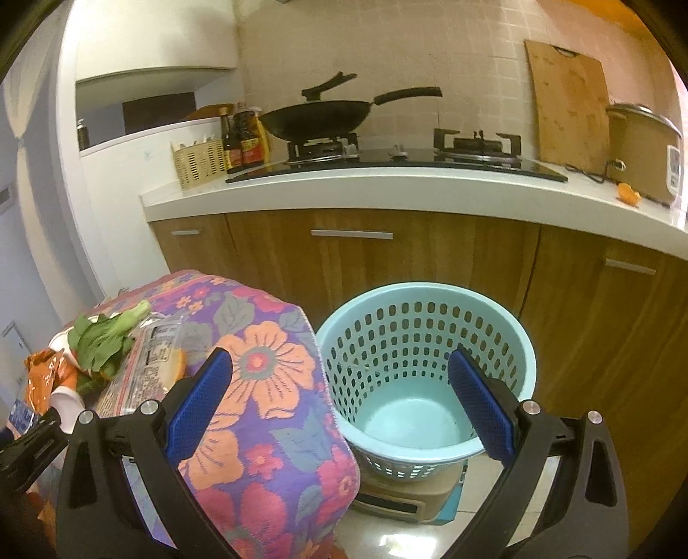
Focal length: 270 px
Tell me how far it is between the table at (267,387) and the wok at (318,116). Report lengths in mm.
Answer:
597 mm
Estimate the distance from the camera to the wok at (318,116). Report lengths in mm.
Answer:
551 mm
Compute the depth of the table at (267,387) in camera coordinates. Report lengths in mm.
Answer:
196 mm
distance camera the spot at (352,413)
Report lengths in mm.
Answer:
394 mm
